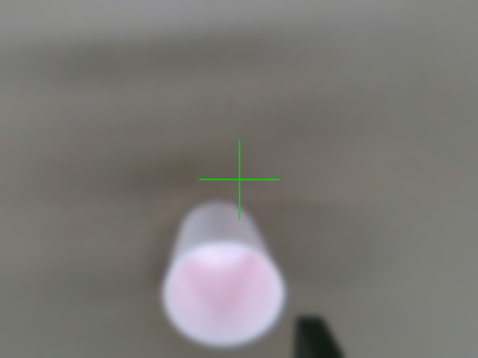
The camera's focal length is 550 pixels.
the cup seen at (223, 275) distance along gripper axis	24 cm
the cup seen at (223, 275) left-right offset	5 cm to the right
